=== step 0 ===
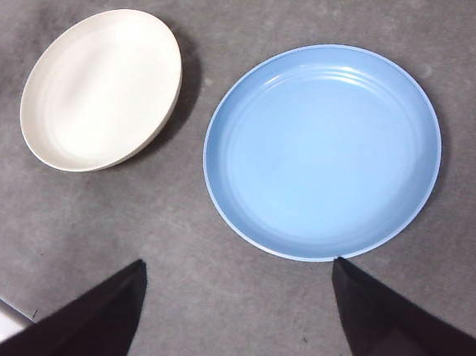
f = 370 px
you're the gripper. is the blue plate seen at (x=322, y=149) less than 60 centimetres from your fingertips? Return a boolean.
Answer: True
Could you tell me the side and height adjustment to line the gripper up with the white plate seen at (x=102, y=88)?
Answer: 16.0 centimetres to the left and 1.7 centimetres up
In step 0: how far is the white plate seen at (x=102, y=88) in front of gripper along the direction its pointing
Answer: 34.1 centimetres
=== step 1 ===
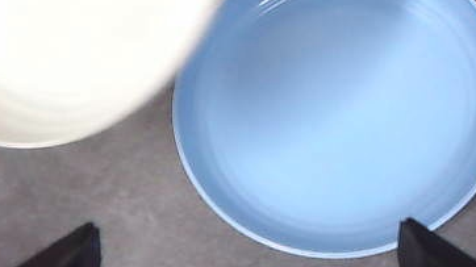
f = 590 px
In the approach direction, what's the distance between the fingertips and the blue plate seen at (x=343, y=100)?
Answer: 24.1 centimetres
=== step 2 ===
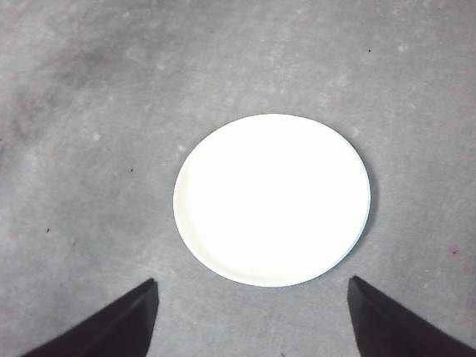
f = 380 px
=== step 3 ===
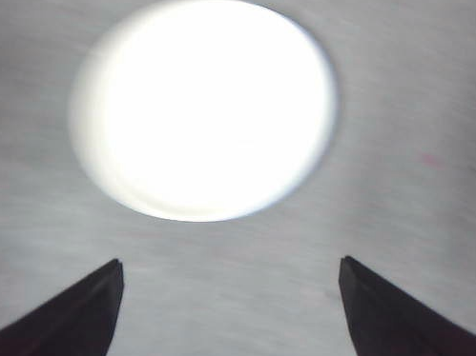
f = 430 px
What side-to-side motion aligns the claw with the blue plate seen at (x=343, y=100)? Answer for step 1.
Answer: 5.9 centimetres to the right
